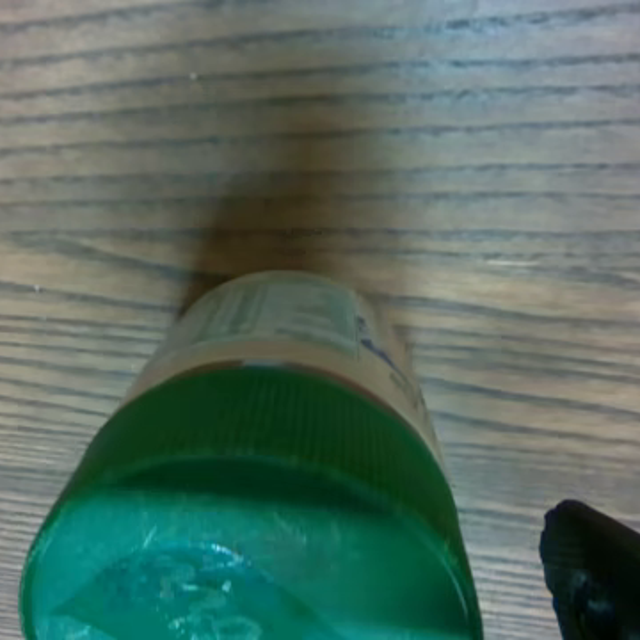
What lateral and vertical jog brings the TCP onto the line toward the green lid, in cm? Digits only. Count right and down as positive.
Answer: -0.2, -1.9
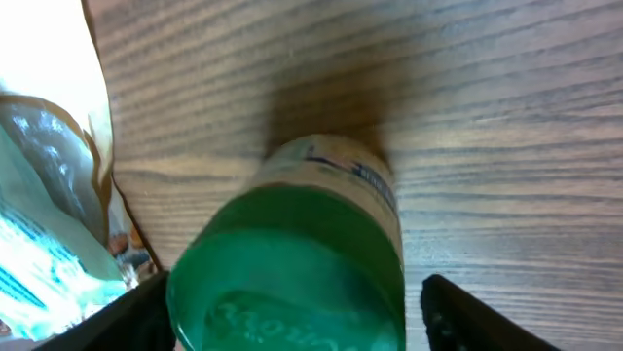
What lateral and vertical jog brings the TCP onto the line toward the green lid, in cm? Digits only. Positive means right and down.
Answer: -0.4, -2.3
